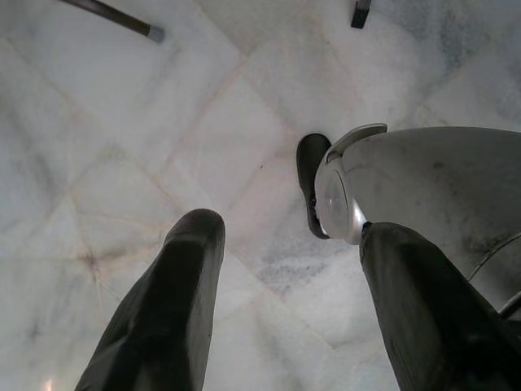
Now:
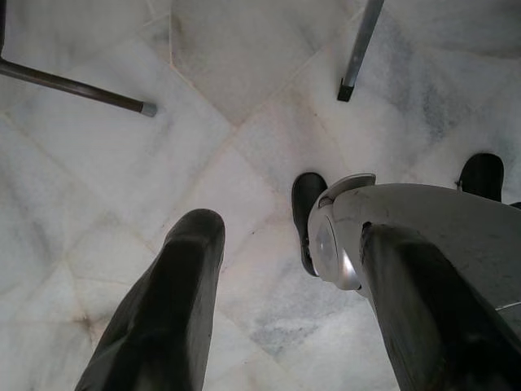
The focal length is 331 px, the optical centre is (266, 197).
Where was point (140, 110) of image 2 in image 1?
[147, 33]
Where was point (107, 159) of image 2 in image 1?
[113, 88]
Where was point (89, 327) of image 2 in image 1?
[93, 264]
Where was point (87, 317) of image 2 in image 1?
[91, 254]
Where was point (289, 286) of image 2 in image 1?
[297, 222]
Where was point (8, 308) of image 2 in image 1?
[11, 244]
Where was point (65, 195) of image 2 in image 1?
[69, 127]
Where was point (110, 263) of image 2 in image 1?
[114, 198]
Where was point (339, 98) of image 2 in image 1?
[352, 25]
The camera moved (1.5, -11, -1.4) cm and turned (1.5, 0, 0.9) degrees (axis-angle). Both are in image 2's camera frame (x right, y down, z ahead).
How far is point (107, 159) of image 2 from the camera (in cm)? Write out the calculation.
Match in image 1: (113, 88)
Lens distortion: small
With the camera's turn undone = (113, 88) rotated by (-1.5, 0, -0.9) degrees = (113, 100)
Disparity in y = 100 - 159 = -59 px
Pixels from centre = 100 - 197 = -97 px
Depth = (focal length · move down - pixels from centre · move ahead) / disparity = (331 · (-11) - (-97) · (-1.4)) / (-59) = (-3641 - 135.8) / (-59) = -3776.8 / (-59) = 64.0 cm
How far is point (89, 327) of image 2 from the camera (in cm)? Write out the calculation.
Match in image 1: (93, 264)
Lens distortion: small
With the camera's turn undone = (93, 264) rotated by (-1.5, 0, -0.9) degrees = (93, 276)
Disparity in y = 276 - 327 = -51 px
Pixels from centre = 276 - 197 = 79 px
Depth = (focal length · move down - pixels from centre · move ahead) / disparity = (331 · (-11) - 79 · (-1.4)) / (-51) = (-3641 - (-110.6)) / (-51) = -3530.4 / (-51) = 69.2 cm
